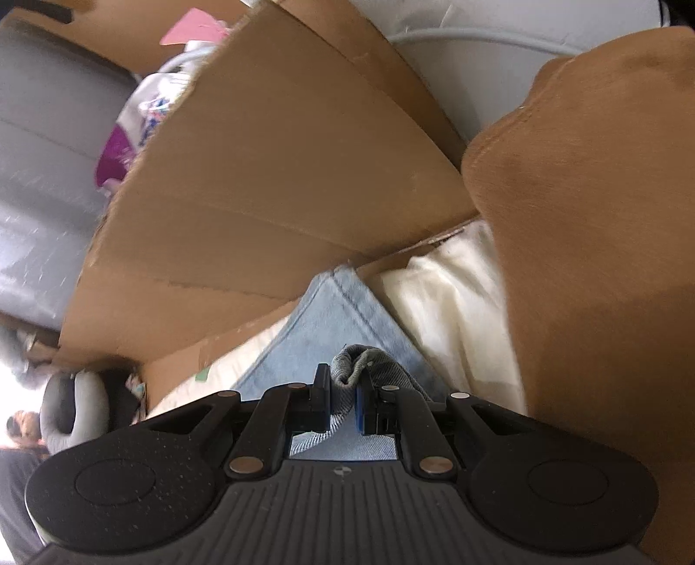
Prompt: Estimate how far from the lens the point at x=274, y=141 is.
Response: It's 129 mm away.

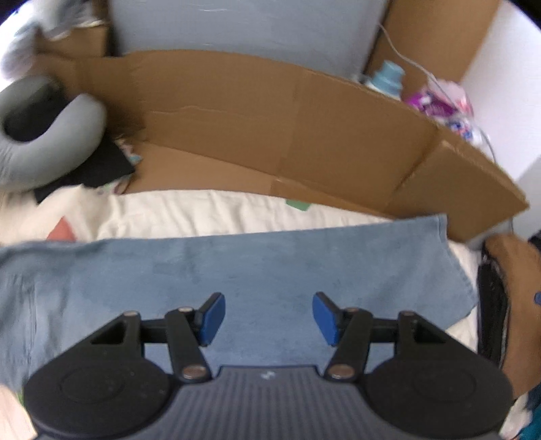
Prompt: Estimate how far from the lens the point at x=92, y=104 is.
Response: It's 303 mm away.

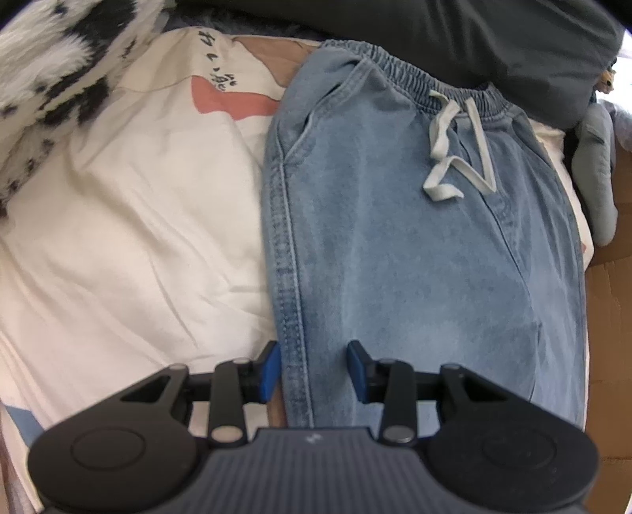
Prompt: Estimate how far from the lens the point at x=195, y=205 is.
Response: It's 156 mm away.

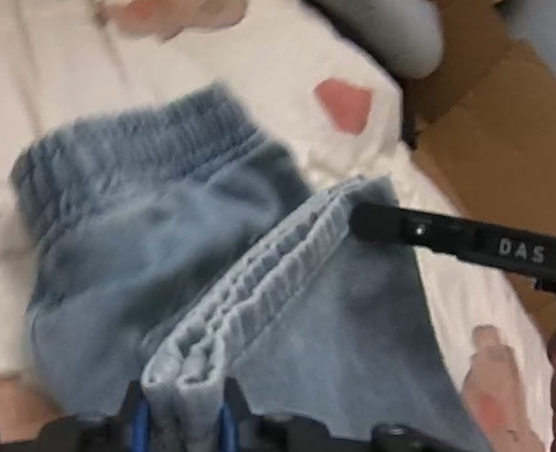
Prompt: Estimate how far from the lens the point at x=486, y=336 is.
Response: It's 508 mm away.

